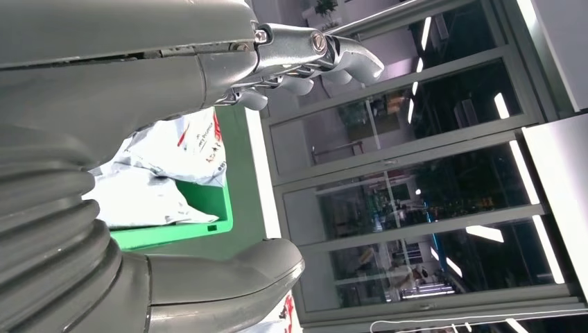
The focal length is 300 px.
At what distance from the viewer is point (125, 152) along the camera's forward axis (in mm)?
309
